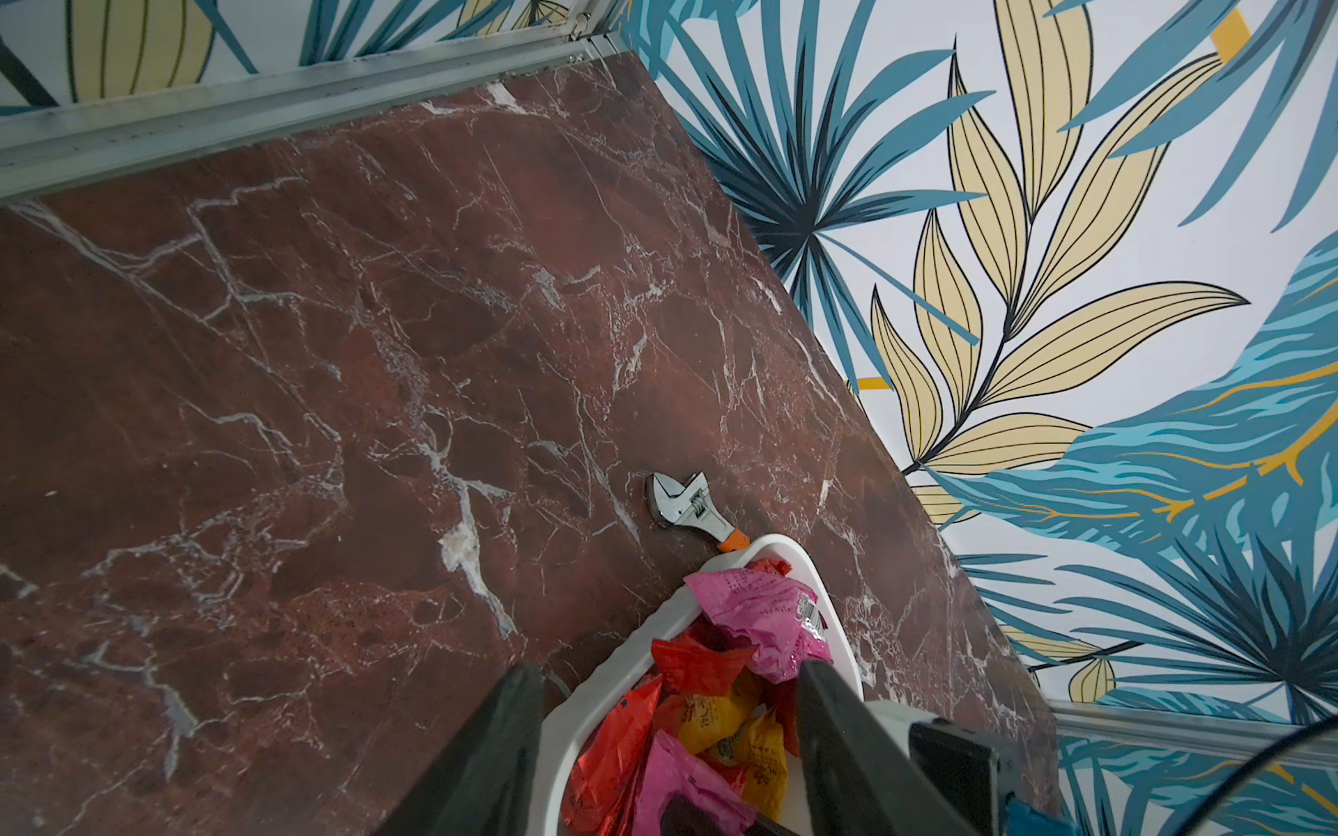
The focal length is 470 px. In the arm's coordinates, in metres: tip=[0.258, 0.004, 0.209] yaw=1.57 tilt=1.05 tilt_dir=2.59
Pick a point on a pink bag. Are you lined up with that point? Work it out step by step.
Pink bag: pixel (764, 607)
Spot straight below the gripper: (398, 639)
Gap right in the picture ≈ 0.153 m
Gap up in the picture ≈ 0.013 m
Picture right, in the arm's axes = (cos(yaw), sin(yaw)) = (cos(1.57), sin(1.57)) = (0.001, 1.000)
Picture up, in the arm's axes = (-sin(yaw), cos(yaw)) = (-1.000, 0.001)
Move = gap right * picture right + gap up * picture up = 0.153 * (0.001, 1.000) + 0.013 * (-1.000, 0.001) = (-0.013, 0.153) m
Goal = tip + move = (0.258, 0.004) + (-0.013, 0.153) = (0.245, 0.157) m
Length of the move = sqrt((-0.013)^2 + 0.153^2) = 0.154 m
Lined up (within 0.02 m)? 0.154 >= 0.02, so no
